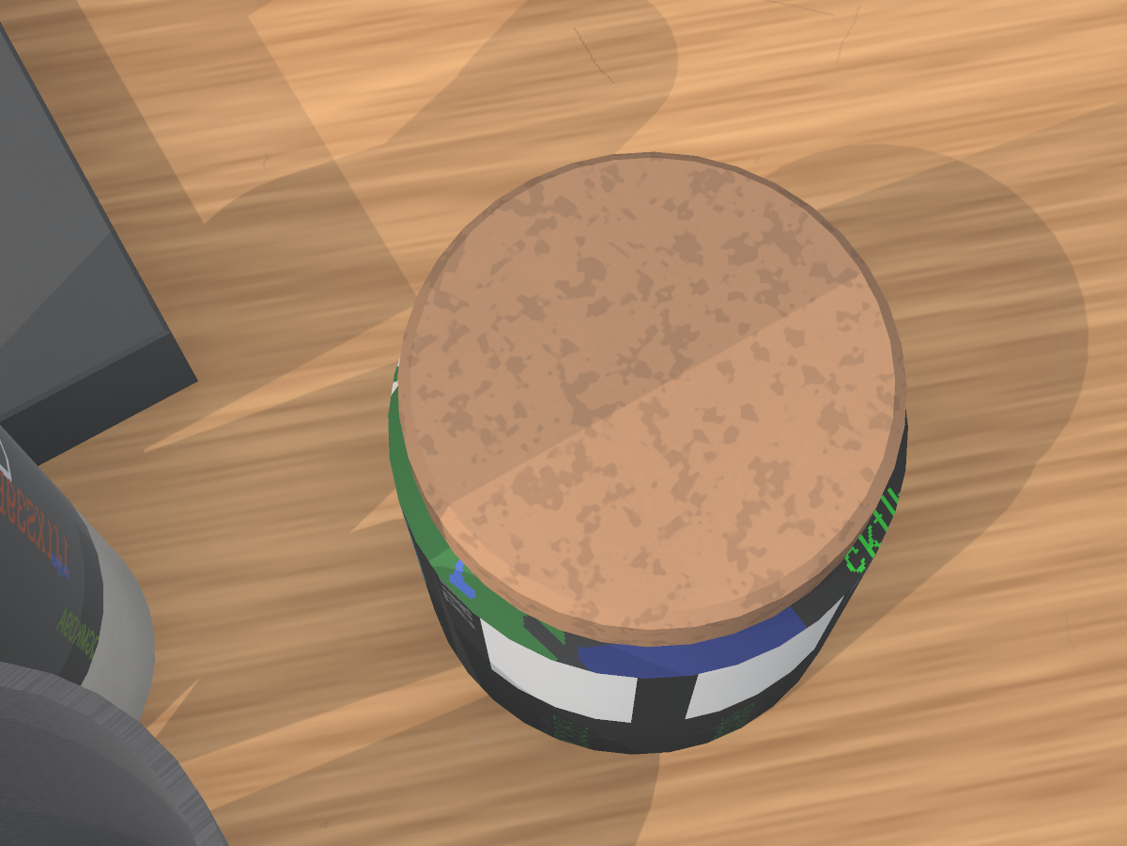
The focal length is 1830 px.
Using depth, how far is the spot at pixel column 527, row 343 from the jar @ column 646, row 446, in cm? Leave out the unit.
2.3
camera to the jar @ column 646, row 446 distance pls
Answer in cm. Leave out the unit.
25.9
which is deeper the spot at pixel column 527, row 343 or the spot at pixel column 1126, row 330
spot at pixel column 1126, row 330
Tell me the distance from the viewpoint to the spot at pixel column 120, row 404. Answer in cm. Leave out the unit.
35.6
